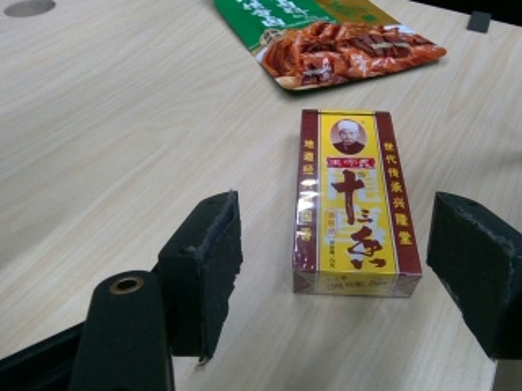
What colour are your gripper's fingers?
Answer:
My gripper's fingers are black.
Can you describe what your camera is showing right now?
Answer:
I'm looking down at a light wood-grain tabletop with a small yellow and dark red box standing out near the middle, between my two gripper fingers. Further back lies a mostly green packet with a picture of food on it. Both items have Chinese writing on them.
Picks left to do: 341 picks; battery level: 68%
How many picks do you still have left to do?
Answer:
I have 341 picks left to do.
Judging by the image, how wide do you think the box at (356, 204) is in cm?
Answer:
Roughly 5.7 centimeters.
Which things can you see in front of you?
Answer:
I can see a small box with Chinese writing, a food packet, a light wood-grain table and my own gripper fingers.
